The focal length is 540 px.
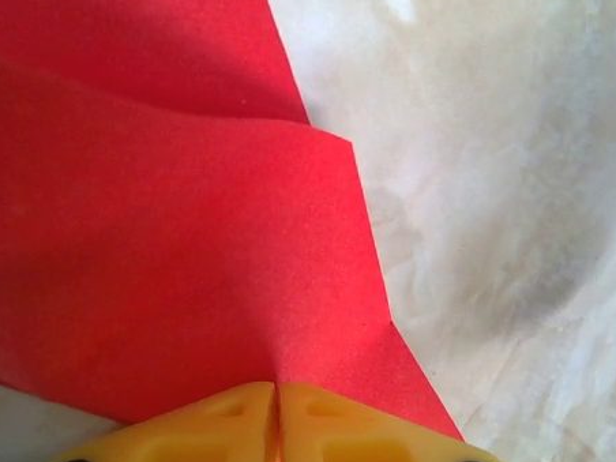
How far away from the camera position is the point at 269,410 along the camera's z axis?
0.266 feet

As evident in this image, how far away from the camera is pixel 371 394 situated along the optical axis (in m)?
0.11

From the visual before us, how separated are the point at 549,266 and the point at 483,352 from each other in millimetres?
39

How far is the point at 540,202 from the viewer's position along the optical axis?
154 millimetres

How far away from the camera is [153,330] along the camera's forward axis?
0.07 meters

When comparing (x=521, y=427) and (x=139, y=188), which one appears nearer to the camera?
(x=139, y=188)

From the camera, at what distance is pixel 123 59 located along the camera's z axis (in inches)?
2.42

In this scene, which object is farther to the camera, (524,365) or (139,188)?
(524,365)

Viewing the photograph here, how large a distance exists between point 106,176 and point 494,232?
0.342 feet

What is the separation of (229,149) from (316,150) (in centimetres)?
1.7

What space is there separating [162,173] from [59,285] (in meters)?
0.02

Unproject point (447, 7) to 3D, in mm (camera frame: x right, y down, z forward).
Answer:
(26, -43, 102)

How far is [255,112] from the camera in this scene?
77 mm

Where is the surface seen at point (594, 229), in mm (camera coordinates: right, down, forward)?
(98, -1, 190)

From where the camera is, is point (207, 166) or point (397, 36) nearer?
point (207, 166)

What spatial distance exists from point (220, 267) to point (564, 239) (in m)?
0.13

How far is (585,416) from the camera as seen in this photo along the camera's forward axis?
242mm

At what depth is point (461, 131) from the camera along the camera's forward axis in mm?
117

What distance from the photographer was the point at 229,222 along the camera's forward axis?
77 mm

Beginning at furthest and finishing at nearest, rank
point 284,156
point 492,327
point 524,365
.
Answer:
point 524,365, point 492,327, point 284,156

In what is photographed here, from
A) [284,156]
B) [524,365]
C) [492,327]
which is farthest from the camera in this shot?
[524,365]

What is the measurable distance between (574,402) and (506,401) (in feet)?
0.23

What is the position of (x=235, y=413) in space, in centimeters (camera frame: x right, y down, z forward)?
(-1.1, 2.7, 8.0)
